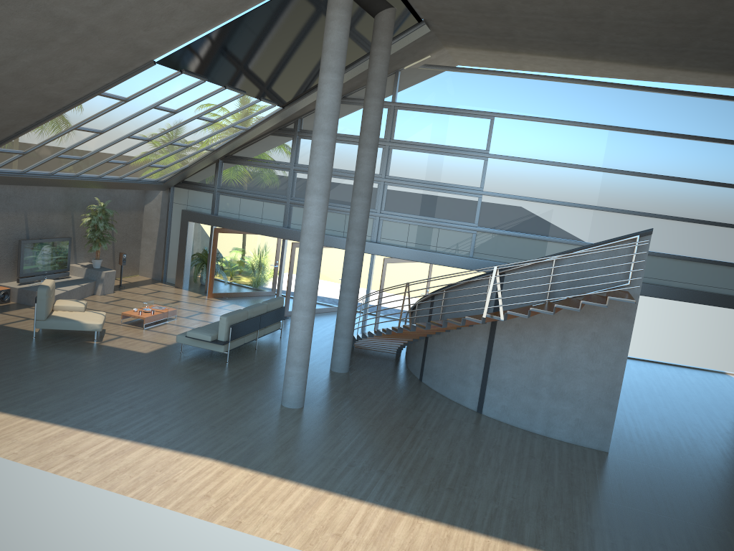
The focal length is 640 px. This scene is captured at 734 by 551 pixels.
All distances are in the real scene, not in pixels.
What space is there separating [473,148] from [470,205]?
1.38 meters

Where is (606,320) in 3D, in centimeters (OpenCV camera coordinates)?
(378, 71, 1004)

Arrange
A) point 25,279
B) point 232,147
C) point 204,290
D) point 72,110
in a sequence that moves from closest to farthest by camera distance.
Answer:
point 72,110
point 25,279
point 232,147
point 204,290

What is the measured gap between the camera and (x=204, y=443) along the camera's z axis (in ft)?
28.4

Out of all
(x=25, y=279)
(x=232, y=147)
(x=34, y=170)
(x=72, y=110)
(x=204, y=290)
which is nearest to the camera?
(x=72, y=110)

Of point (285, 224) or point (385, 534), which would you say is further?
point (285, 224)

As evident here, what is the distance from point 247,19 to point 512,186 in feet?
25.4

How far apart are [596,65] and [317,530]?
41.2 ft

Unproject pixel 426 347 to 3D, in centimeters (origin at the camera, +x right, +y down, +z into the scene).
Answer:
(117, 142, 1257)

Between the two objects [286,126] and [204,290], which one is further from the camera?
[204,290]

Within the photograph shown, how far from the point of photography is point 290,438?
9188 millimetres

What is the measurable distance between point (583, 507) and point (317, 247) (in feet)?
17.3

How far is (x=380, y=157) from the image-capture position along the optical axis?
52.4 feet

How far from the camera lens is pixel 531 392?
34.9ft

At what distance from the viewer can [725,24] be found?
10.6 metres

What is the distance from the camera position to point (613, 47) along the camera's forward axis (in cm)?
1306

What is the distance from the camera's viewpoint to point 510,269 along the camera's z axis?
420 inches

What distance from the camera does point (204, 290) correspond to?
61.4 ft

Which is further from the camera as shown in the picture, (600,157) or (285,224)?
(285,224)

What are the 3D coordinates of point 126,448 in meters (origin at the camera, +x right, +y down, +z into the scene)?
(-3.10, 2.23, 8.19)

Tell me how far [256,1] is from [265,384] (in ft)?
20.7

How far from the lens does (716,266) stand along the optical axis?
48.7 ft

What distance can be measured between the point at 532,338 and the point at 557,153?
6.13 meters
